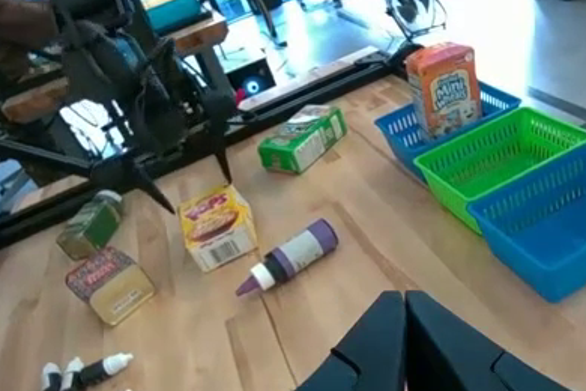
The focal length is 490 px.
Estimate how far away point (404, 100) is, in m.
0.789
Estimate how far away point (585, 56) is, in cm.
258.5
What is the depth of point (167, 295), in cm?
55.8
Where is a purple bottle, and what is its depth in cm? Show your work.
Position in the image: (313, 242)
Edge pixels: (236, 294), (333, 229)
Span in pixels = √((333 − 236)² + (294 − 229)²) = 117 px
True span ≈ 12.0 cm
Distance from the camera = focal length × true span ÷ span in pixels = 490 × 12.0 ÷ 117 = 50.3 cm
